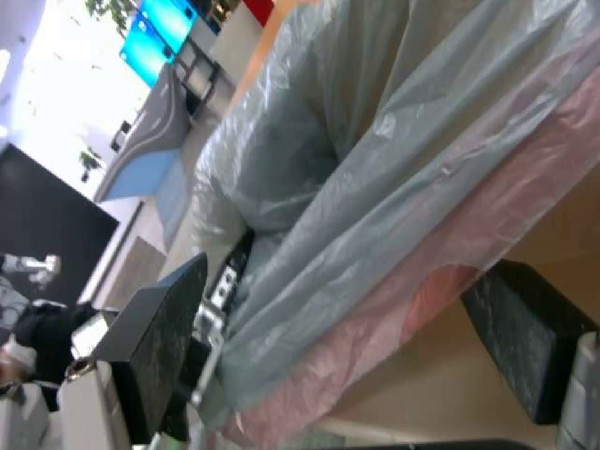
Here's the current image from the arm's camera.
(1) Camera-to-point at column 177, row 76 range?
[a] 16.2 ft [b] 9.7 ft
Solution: a
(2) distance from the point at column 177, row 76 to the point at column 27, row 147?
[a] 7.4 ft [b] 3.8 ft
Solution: a
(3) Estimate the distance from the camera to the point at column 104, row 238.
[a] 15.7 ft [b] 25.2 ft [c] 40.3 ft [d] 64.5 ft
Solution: a
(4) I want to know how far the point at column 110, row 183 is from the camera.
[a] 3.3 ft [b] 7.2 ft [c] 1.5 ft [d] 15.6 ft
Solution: d
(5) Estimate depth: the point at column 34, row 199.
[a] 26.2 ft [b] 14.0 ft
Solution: b
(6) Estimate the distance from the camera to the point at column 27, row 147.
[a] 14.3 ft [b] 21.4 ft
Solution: a
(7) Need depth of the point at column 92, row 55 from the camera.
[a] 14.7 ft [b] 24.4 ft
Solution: a
